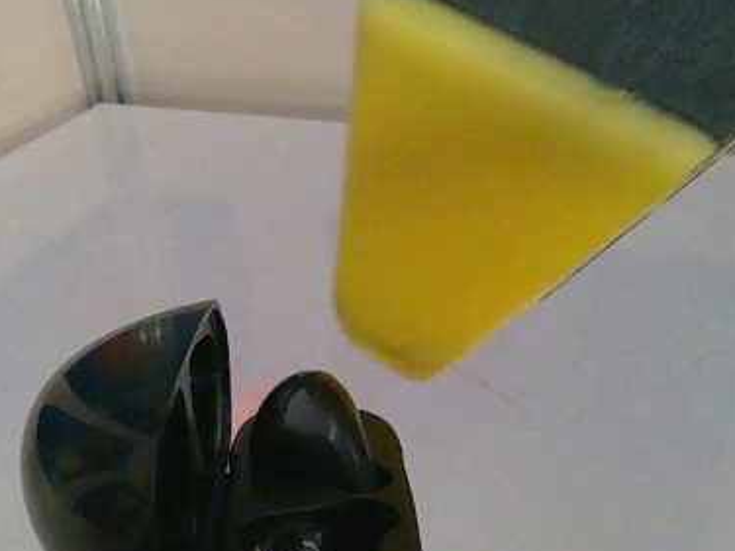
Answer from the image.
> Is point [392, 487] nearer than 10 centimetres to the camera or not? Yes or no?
yes
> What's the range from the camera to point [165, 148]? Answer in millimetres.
645 millimetres
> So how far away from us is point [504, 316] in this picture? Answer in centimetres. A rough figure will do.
8 centimetres
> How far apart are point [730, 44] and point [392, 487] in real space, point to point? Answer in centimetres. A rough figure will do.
5 centimetres
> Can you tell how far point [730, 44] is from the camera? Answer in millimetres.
69 millimetres
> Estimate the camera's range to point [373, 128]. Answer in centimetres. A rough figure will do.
8 centimetres
